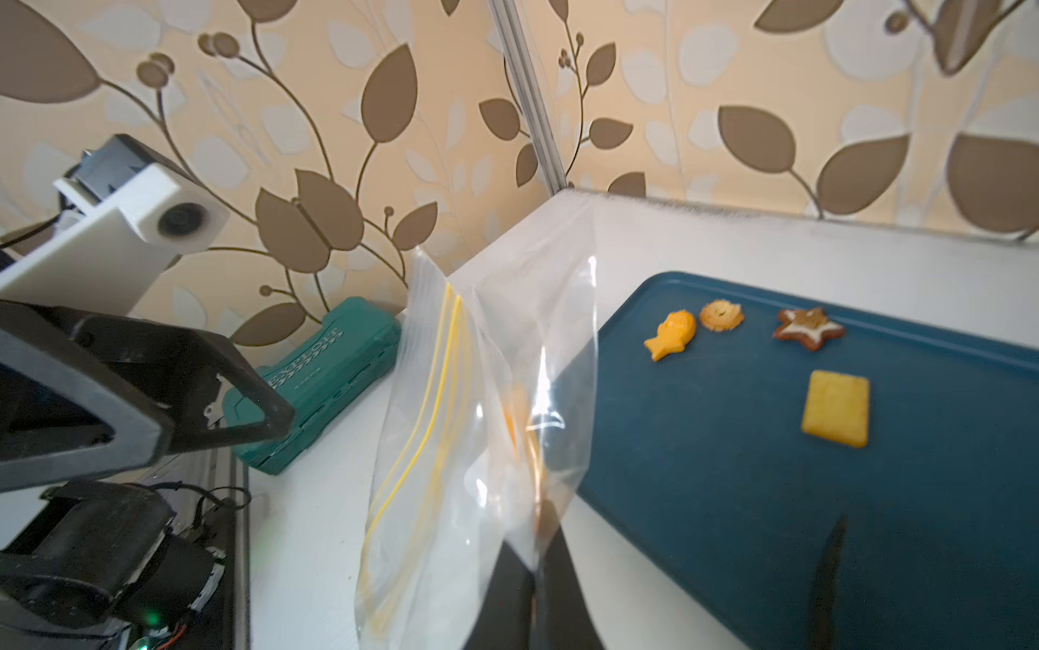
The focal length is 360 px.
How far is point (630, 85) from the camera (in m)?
0.540
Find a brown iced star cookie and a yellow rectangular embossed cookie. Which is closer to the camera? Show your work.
Brown iced star cookie: pixel (809, 328), depth ≈ 31.9 cm
Yellow rectangular embossed cookie: pixel (835, 421), depth ≈ 26.3 cm
Compare the depths: 26.3 < 31.9
Answer: yellow rectangular embossed cookie
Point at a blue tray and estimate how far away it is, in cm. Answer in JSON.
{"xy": [727, 493], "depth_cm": 26.3}
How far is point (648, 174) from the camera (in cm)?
60.7
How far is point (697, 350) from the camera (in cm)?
35.9
